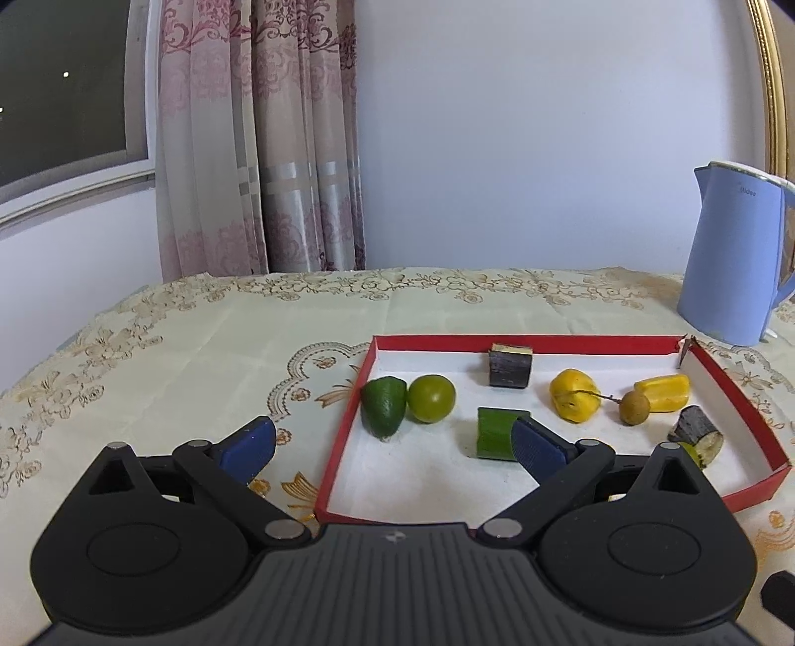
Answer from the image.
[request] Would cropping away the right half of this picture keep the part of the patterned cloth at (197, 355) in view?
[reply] yes
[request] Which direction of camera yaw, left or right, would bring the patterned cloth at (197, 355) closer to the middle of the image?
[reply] left
